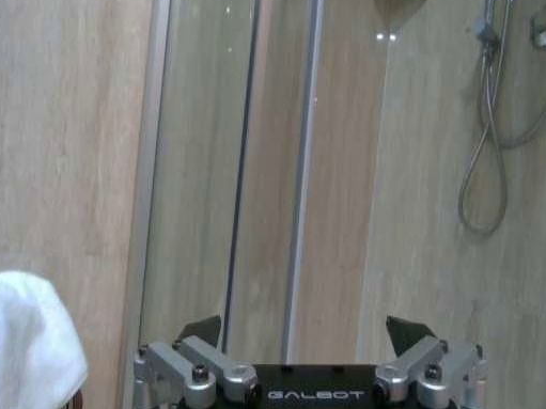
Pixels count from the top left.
(1) Does the point at [353, 123] lie farther from the camera than the point at [284, 21]? (yes/no)
Solution: yes
(2) Estimate the camera's range to the point at [508, 372].
Solution: Around 90.9cm.
(3) In this picture, how far from the camera is the point at [37, 262]?
Solution: Somewhere near 70.1cm.
(4) how far between the point at [37, 262] and the point at [358, 17]
Solution: I'd say 108.0cm.
(5) Out of the point at [358, 17] and the point at [174, 61], which is closer in?
Solution: The point at [174, 61] is nearer the lens.
(6) Please report the distance between the lens and the point at [440, 26].
Solution: That's 115.4cm.
